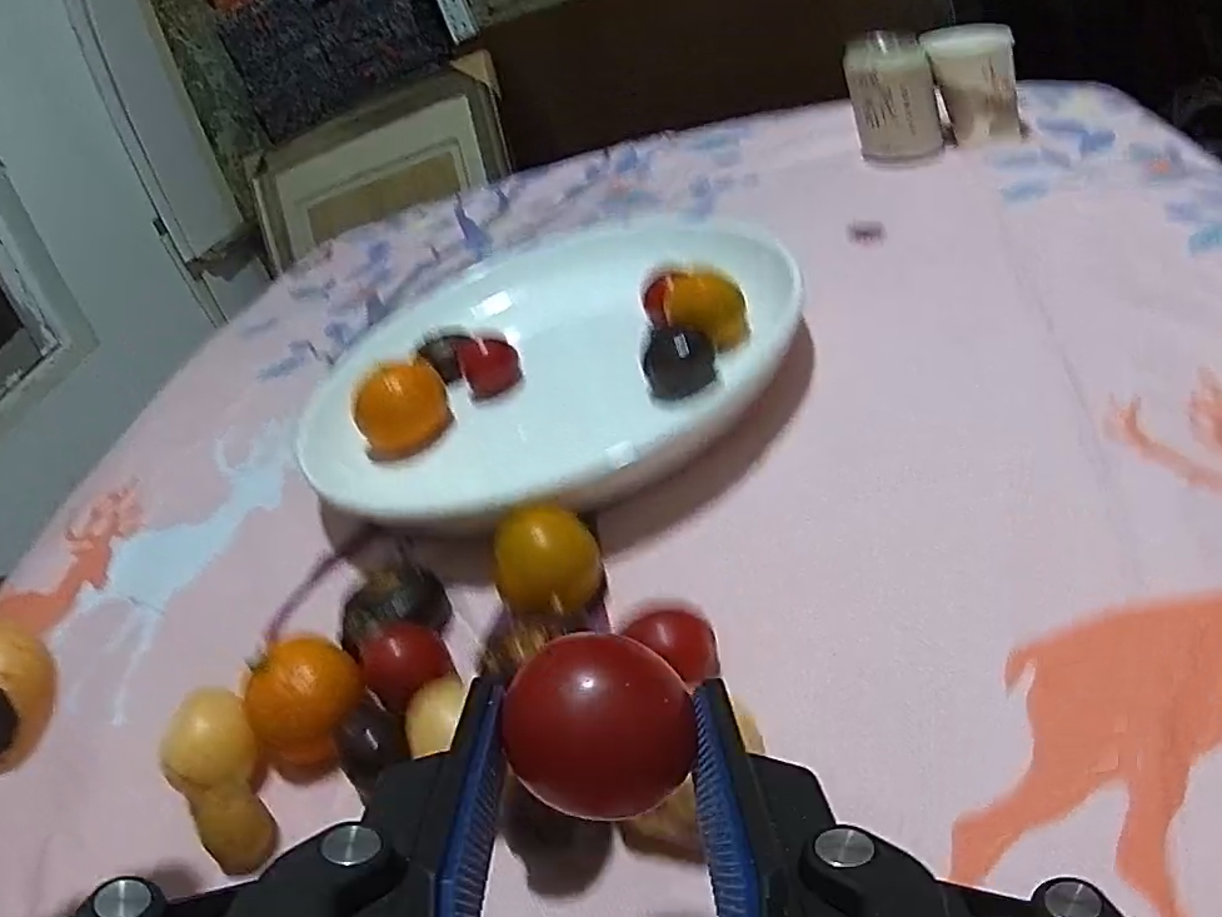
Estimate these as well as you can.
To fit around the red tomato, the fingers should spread one inch.
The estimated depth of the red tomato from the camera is four inches.
